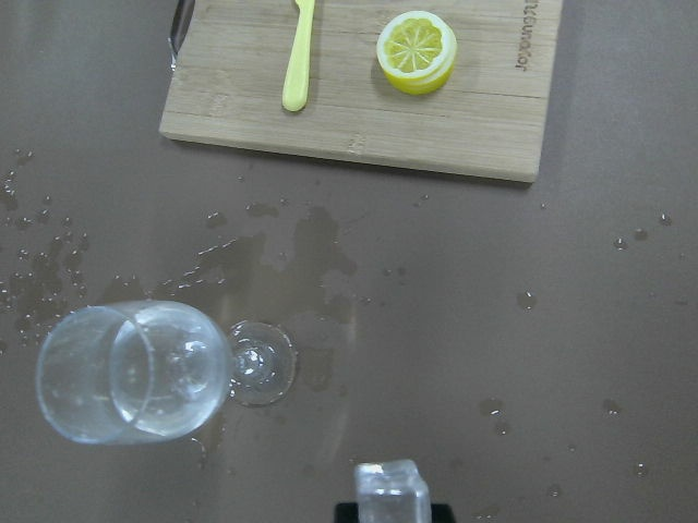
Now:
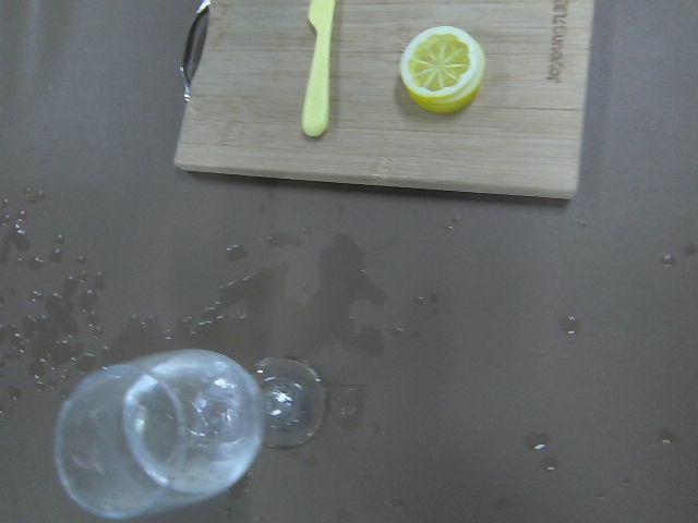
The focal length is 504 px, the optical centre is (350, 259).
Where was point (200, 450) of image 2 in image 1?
[168, 392]
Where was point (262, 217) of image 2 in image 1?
[242, 187]
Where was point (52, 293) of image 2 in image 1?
[39, 252]
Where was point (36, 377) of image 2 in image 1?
[22, 332]
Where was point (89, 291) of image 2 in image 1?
[75, 251]
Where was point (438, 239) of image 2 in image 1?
[407, 215]
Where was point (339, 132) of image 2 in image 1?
[317, 108]
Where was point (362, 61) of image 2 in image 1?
[343, 41]
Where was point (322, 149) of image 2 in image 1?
[300, 124]
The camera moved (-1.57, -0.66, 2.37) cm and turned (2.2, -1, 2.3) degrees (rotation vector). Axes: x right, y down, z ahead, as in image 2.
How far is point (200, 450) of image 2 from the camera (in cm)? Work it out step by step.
Match in image 1: (168, 392)
Lens distortion: small
With the camera's turn undone = (168, 392) rotated by (-2.2, 1, -2.3) degrees = (182, 419)
Shift in y = 419 - 450 = -31 px
Pixels from centre = 419 - 259 = 160 px
Depth = (focal length * move down - pixels from centre * move ahead) / shift = (504 * (-0.66) - 160 * 2.37) / (-31) = (-332.64 - 379.2) / (-31) = -711.84 / (-31) = 23.0 cm
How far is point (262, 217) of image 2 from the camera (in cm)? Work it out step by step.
Match in image 1: (242, 187)
Lens distortion: small
With the camera's turn undone = (242, 187) rotated by (-2.2, 1, -2.3) degrees = (249, 211)
Shift in x = 249 - 262 = -13 px
Pixels from centre = 249 - 350 = -101 px
Depth = (focal length * move right - pixels from centre * move ahead) / shift = (504 * (-1.57) - (-101) * 2.37) / (-13) = (-791.28 - (-239.37)) / (-13) = -551.91 / (-13) = 42.5 cm
